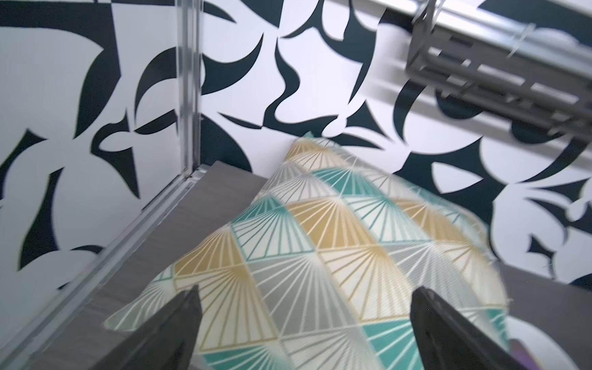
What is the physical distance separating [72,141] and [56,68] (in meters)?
0.08

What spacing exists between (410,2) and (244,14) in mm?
287

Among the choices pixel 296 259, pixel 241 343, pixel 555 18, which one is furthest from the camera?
pixel 555 18

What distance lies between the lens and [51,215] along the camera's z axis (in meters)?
0.30

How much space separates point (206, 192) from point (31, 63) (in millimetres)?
305

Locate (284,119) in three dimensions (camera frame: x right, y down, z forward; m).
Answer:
(-0.025, -0.137, 0.504)

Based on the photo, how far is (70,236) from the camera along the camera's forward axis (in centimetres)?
33.8

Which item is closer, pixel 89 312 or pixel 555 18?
pixel 89 312

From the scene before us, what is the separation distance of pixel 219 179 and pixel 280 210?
11.43 inches

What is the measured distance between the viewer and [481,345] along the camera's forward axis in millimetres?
62

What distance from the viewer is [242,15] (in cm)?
41.6

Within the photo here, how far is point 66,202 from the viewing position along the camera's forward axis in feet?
1.04

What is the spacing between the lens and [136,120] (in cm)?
39.3

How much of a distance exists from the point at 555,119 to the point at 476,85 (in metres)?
0.16

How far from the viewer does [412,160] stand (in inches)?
19.63

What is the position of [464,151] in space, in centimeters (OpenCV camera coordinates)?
(35.4, -6.7, 47.3)

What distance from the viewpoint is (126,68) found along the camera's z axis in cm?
34.2

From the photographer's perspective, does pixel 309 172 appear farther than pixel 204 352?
Yes

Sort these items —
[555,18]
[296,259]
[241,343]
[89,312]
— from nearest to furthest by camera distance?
1. [241,343]
2. [296,259]
3. [89,312]
4. [555,18]

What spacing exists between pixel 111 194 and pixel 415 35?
557 millimetres

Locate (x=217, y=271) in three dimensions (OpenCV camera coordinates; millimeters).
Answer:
(-83, 85, 248)

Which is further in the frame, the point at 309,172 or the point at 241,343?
the point at 309,172

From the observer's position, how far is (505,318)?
25.7cm
